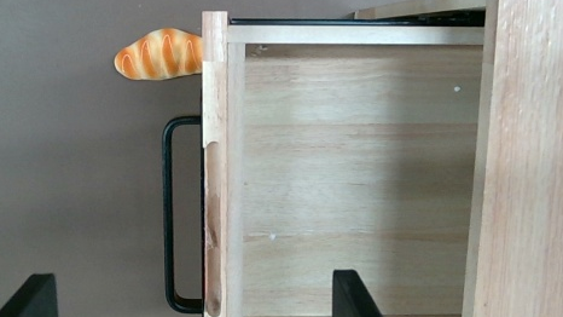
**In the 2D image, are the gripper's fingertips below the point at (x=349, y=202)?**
Yes.

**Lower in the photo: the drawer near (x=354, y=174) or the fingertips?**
The fingertips.

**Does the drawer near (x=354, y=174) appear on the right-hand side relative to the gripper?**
Yes.

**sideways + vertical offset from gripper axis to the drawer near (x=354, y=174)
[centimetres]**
Right 13.2 centimetres, then down 5.3 centimetres.

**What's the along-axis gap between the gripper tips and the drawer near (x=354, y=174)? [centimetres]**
Approx. 26.1 centimetres.

